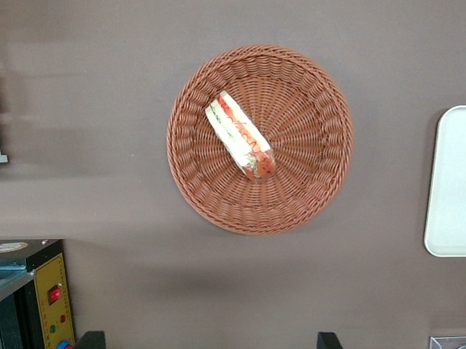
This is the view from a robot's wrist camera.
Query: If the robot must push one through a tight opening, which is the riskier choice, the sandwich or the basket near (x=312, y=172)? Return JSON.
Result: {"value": "the basket"}
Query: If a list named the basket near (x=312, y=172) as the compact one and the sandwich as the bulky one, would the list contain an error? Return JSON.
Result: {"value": "yes"}
